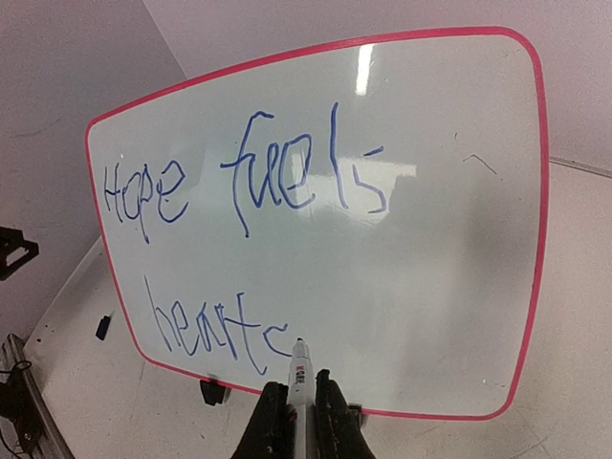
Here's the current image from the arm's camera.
greater camera distance (point (411, 325), the white marker near (300, 368))	Point (411, 325)
range to the whiteboard near (430, 239)	20 cm
Euclidean distance the white marker near (300, 368) to the whiteboard near (430, 239)	15 cm
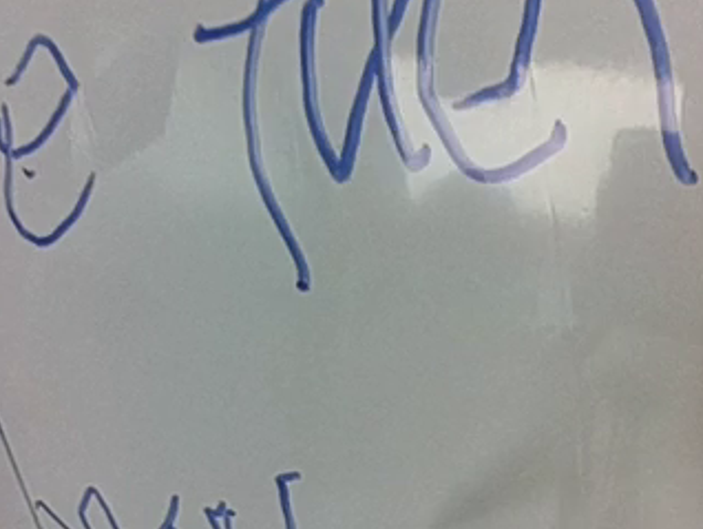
greater camera distance (point (374, 339), point (690, 419))	Point (374, 339)
range to point (330, 158)	15 cm
Euclidean distance point (330, 158) to point (460, 512)	8 cm
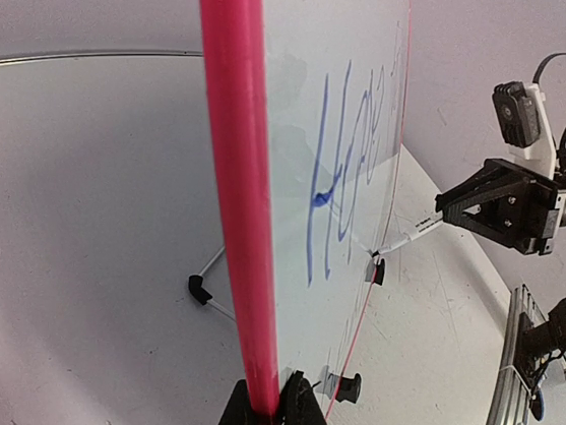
greater camera distance (point (146, 270), point (489, 269))	Point (489, 269)
range to point (427, 204)	64 cm
Euclidean distance point (320, 154) to point (158, 398)	21 cm
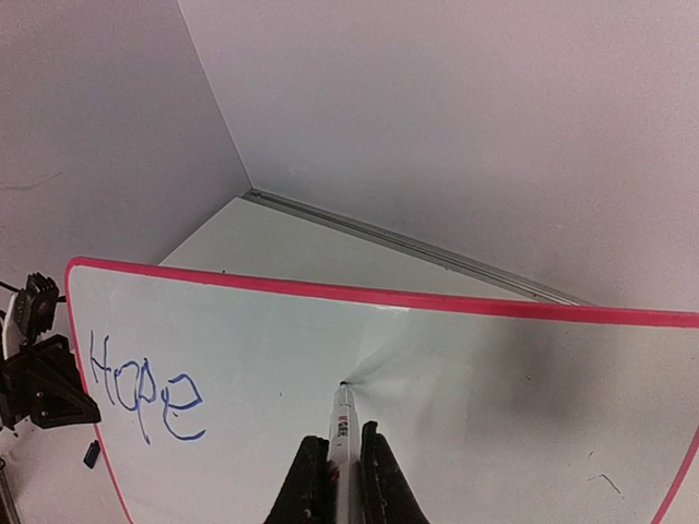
greater camera distance (the white marker near (344, 437), point (284, 27))	Point (284, 27)
range to point (35, 222)	46 cm
Euclidean distance the white marker near (344, 437) to point (284, 27)	50 cm
